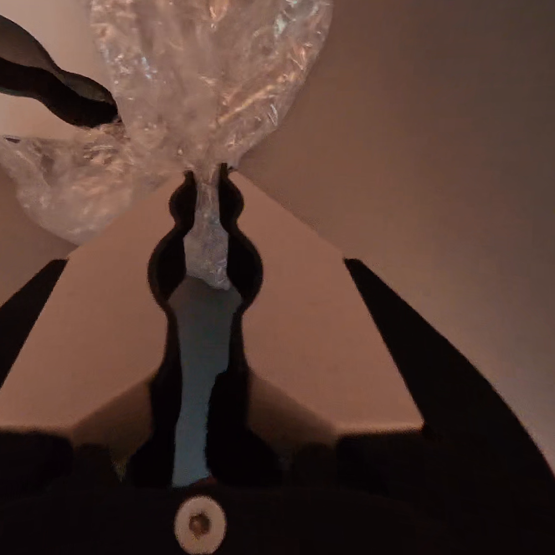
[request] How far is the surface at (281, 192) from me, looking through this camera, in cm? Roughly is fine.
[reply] I'd estimate 16 cm.
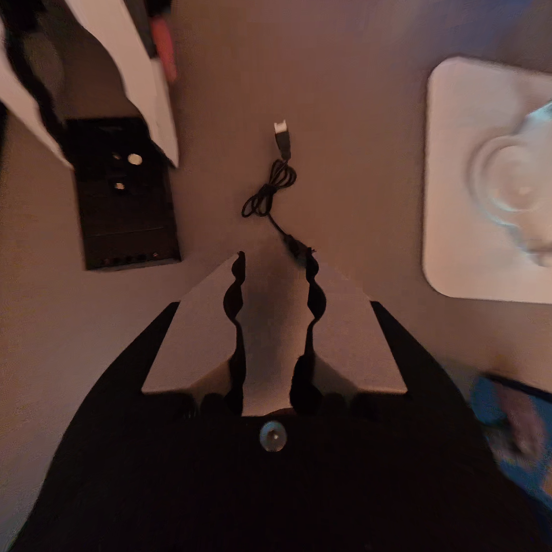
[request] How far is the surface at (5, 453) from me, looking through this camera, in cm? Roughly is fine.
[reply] I'd estimate 17 cm.
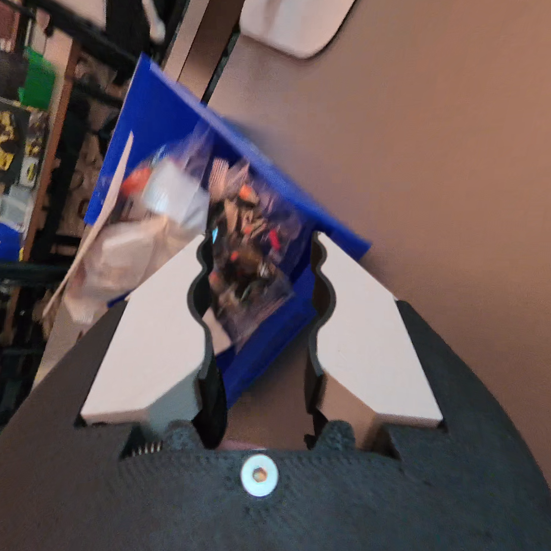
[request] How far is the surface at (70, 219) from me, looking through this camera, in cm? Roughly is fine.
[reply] I'd estimate 244 cm.
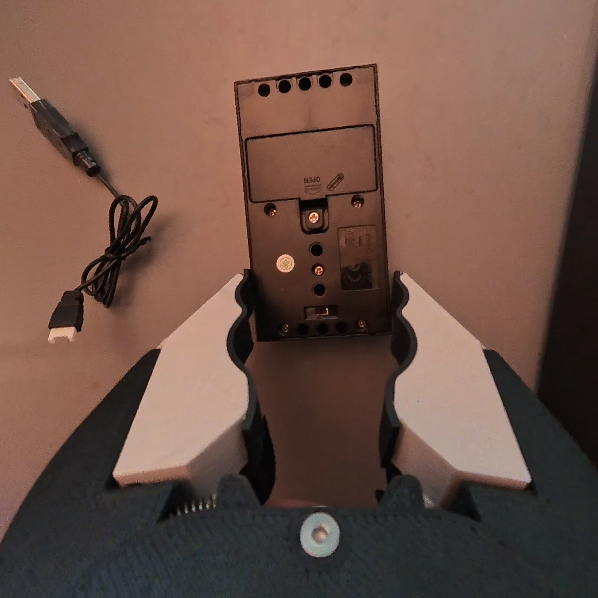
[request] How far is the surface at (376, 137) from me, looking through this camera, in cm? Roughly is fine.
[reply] I'd estimate 13 cm.
